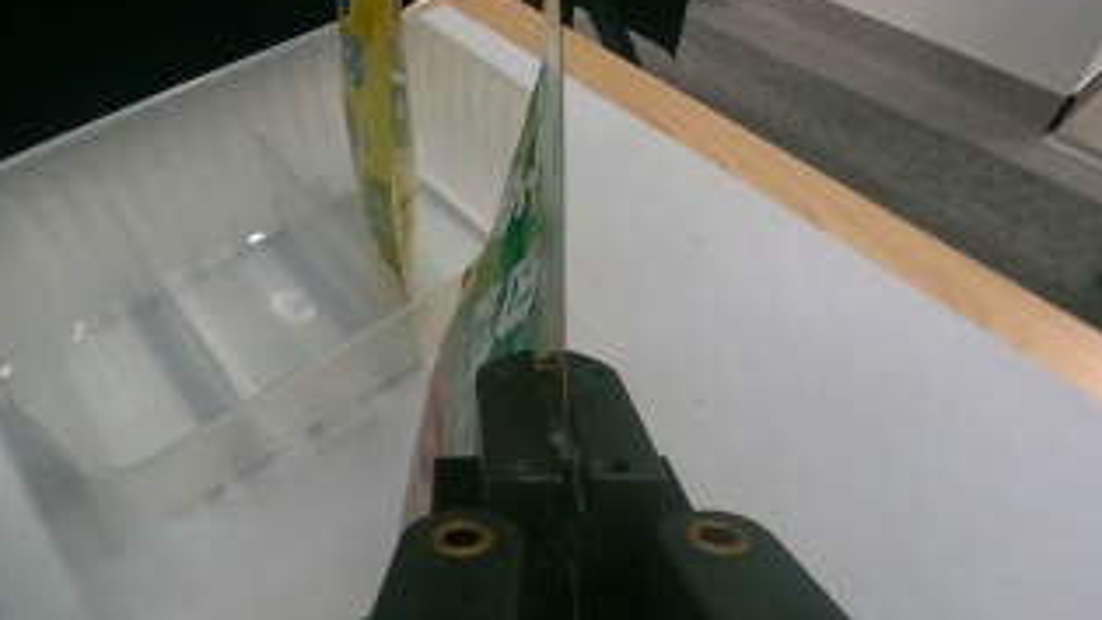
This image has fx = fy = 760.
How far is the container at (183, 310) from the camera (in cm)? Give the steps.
Physical size: about 16.5 cm
Edges: (190, 85), (331, 414)
Size in the image = sqrt((331 - 190)^2 + (414 - 85)^2) = 358 px
Distance from the camera = focal length * physical size / size in the image = 760 * 16.5 / 358 = 35.0 cm
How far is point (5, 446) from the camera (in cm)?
34.0
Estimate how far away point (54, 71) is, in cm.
115.5
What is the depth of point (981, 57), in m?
1.414
